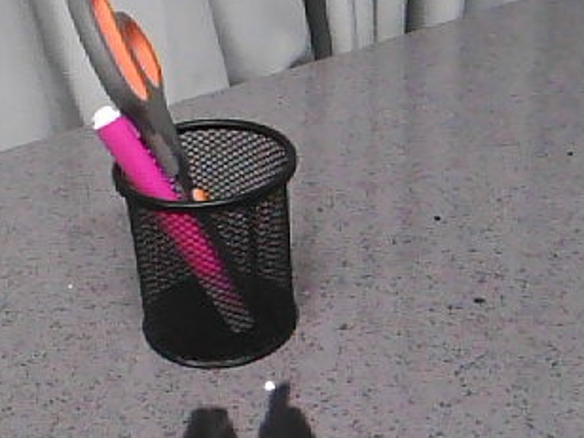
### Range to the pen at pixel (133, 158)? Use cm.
Somewhere near 42.2 centimeters.

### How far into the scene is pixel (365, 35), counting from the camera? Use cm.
That's 82.8 centimeters.

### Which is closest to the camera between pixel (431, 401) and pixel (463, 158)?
Pixel (431, 401), I think.

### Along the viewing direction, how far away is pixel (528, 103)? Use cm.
Close to 69.4 centimeters.

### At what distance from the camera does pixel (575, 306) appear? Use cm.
I'd estimate 48.6 centimeters.

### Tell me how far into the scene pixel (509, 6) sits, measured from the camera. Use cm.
86.5 centimeters from the camera.

